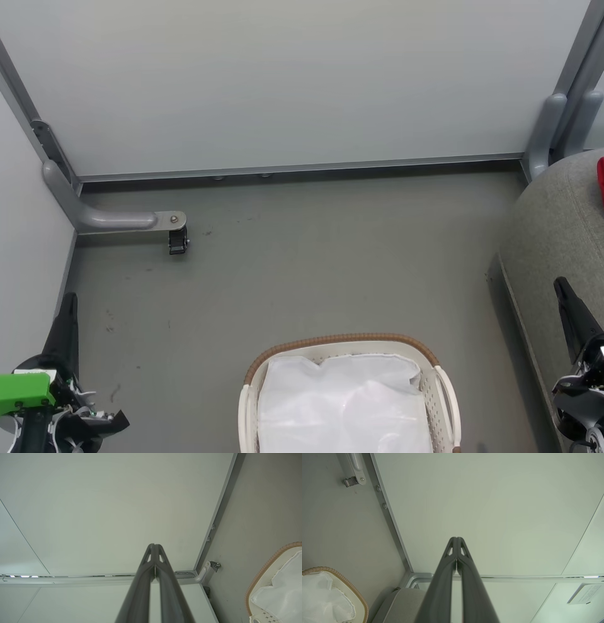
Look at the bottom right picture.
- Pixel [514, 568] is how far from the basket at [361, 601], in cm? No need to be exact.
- They're about 81 cm apart.
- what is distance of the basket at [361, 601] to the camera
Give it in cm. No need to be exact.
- 36 cm from the camera.
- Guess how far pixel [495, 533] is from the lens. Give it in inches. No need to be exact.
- Somewhere near 25 in.
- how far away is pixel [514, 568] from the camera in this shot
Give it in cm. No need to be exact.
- Estimated at 76 cm.
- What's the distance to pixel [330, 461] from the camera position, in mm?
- It's about 377 mm away.
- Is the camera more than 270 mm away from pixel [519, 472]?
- yes
